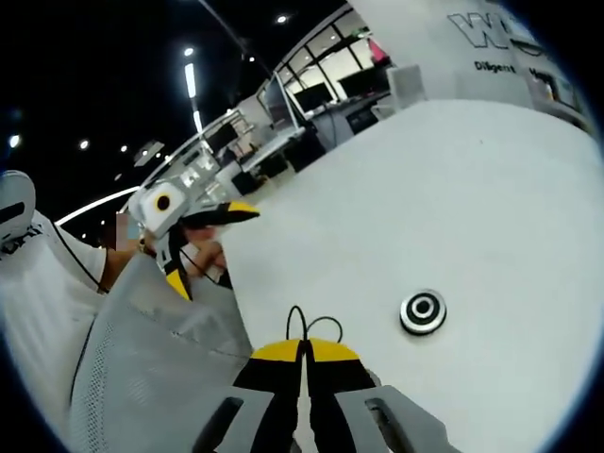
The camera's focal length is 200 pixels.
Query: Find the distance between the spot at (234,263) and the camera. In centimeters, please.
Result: Close to 40.5 centimeters.
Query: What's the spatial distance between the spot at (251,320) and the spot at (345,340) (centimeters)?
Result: It comes to 14.4 centimeters.
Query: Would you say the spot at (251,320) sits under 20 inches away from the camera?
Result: yes
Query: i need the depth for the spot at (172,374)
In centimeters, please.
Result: Estimated at 14.8 centimeters.
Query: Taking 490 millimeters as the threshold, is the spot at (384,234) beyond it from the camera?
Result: no
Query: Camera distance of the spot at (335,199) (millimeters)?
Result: It's about 387 millimeters away.
